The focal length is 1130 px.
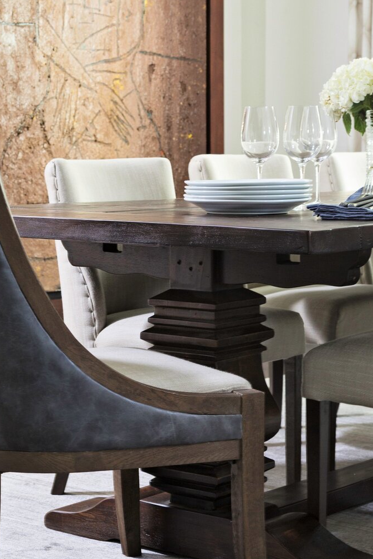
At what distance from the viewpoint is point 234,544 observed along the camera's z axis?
1.92 meters

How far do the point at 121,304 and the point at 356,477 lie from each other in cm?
78

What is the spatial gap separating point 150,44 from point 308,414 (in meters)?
2.80

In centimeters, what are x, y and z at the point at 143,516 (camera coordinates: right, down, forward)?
(-9, 50, 245)

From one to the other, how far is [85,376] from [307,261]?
1.75ft

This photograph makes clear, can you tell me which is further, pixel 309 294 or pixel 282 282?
pixel 309 294

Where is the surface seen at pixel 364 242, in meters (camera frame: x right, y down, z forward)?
(0.32, -0.07, 2.06)

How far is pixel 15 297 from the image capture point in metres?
1.74

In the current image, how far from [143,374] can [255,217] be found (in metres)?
0.44

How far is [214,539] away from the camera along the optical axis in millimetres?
2342

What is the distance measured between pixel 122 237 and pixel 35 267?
243 centimetres

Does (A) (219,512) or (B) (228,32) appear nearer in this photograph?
(A) (219,512)

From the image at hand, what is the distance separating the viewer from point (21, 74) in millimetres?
4313

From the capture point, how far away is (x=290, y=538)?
2.31m

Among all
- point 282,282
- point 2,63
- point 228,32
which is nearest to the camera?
point 282,282

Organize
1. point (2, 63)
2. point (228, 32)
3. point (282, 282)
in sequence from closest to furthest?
point (282, 282), point (2, 63), point (228, 32)

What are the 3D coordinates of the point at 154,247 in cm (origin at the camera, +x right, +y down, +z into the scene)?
(-7, -7, 232)

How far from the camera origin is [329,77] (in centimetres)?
562

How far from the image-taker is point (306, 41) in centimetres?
561

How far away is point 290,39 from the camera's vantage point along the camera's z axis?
18.4ft

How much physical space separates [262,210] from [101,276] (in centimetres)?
79

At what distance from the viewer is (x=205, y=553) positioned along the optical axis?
7.75 feet

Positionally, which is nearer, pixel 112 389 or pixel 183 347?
pixel 112 389
